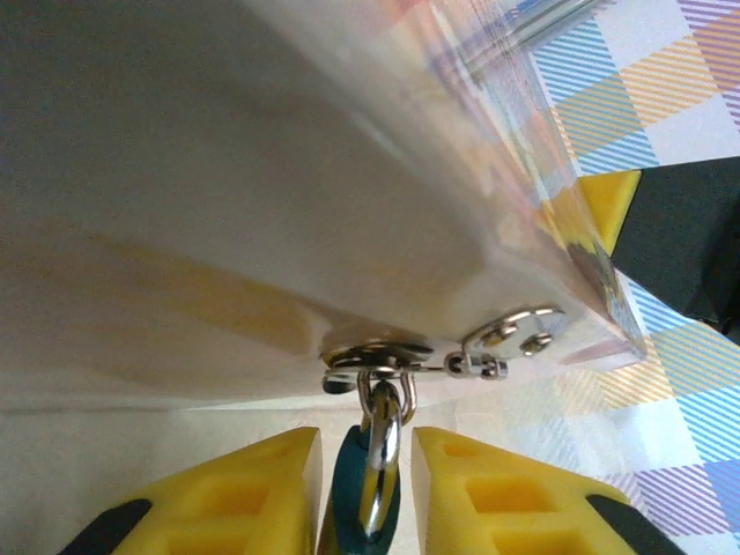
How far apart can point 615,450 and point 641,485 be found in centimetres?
15.7

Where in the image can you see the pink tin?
[290, 209]

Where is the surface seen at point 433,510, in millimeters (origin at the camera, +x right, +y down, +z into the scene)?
(11, 35, 69)

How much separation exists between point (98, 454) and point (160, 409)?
14mm

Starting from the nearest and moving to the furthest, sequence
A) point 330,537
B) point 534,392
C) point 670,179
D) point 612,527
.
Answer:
point 612,527 → point 330,537 → point 670,179 → point 534,392

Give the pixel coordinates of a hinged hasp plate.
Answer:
[515, 333]

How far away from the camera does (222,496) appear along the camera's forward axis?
0.07 metres

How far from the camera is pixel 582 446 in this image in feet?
1.30

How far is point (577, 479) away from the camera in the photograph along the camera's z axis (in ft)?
0.22

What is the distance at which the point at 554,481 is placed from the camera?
0.07m

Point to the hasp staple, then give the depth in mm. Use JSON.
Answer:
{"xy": [376, 369], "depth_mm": 81}

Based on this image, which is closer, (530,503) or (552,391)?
(530,503)

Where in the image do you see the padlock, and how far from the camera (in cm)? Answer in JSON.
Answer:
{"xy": [347, 490], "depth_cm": 7.9}

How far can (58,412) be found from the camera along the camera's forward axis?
8.2cm

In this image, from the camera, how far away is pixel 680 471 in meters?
0.59

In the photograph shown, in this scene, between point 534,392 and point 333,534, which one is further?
point 534,392

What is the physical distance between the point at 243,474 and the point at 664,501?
2.407ft

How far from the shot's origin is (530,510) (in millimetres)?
68

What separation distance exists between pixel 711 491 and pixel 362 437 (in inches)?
28.15

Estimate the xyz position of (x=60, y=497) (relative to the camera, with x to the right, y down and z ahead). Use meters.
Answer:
(-0.052, 0.038, 0.077)

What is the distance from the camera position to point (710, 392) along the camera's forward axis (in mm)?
577
